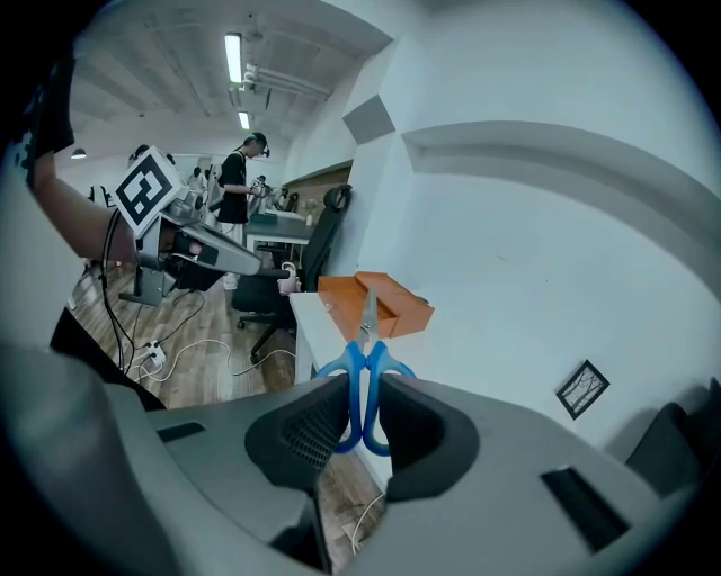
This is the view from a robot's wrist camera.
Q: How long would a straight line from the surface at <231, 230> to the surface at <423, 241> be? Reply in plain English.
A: The distance is about 1.845 m.
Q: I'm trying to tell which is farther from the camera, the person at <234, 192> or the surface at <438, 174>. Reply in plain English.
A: The more distant is the person at <234, 192>.
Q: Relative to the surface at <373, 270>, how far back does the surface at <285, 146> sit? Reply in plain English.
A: 3.601 m behind.
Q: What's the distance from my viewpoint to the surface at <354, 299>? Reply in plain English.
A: 0.568 m, roughly.
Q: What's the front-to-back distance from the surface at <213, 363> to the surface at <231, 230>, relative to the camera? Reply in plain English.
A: 0.566 m more distance.
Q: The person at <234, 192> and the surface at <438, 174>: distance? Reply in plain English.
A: About 1.753 m, straight-line.
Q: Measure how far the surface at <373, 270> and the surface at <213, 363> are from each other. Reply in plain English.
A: They're about 1.316 m apart.
